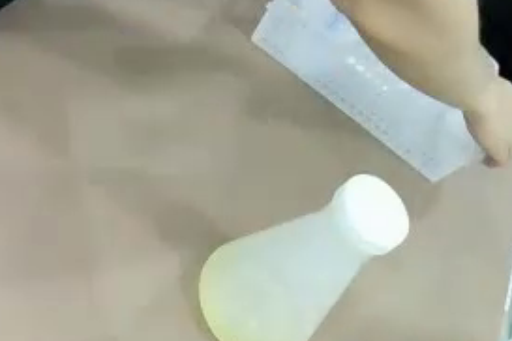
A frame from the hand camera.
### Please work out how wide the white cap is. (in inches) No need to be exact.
Best guess: 2 inches.

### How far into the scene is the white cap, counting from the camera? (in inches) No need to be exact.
The depth is 16 inches.

